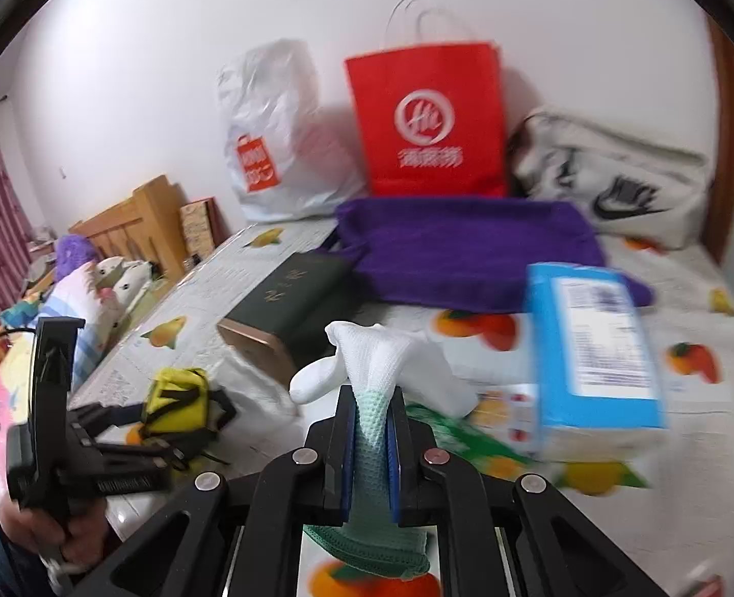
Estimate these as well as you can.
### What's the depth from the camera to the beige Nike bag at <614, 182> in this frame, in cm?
Roughly 32 centimeters

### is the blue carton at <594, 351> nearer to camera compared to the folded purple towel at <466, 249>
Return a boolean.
True

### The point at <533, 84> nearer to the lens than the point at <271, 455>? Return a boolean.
False

